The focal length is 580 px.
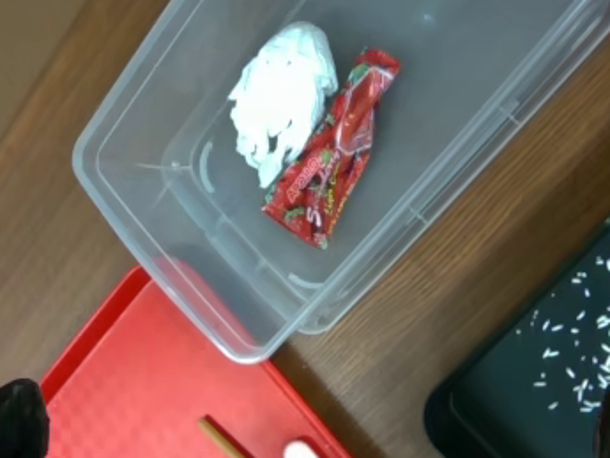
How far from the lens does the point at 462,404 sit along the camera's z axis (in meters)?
0.37

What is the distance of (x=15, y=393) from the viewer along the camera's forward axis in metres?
0.09

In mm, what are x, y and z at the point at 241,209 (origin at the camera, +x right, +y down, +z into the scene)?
(-47, -15, 427)

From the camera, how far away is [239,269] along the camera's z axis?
0.42 m

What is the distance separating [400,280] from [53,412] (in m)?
0.33

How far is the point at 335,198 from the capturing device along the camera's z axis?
1.272 feet

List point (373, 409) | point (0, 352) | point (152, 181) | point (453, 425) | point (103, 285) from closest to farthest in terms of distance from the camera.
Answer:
point (453, 425) < point (373, 409) < point (152, 181) < point (103, 285) < point (0, 352)

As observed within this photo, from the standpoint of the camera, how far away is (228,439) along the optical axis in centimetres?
43.7

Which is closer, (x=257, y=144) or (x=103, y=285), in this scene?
(x=257, y=144)

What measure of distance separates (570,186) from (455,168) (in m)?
0.09

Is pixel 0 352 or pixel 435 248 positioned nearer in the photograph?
pixel 435 248

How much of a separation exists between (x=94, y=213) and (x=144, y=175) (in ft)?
0.33

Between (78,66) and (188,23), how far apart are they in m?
0.20

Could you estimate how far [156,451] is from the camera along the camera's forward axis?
465 mm

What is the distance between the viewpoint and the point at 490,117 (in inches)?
11.49

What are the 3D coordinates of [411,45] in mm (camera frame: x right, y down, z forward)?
(71, -123, 375)

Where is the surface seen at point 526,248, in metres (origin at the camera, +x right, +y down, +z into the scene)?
(0.138, 0.012, 0.354)

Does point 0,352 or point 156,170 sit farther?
point 0,352

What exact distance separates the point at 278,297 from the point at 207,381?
91mm

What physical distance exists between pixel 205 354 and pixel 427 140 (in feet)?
0.75

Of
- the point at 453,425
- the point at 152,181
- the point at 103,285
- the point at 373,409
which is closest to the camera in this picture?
the point at 453,425

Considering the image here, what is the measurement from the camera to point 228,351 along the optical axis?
31.7 cm

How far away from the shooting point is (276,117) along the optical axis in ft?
1.28
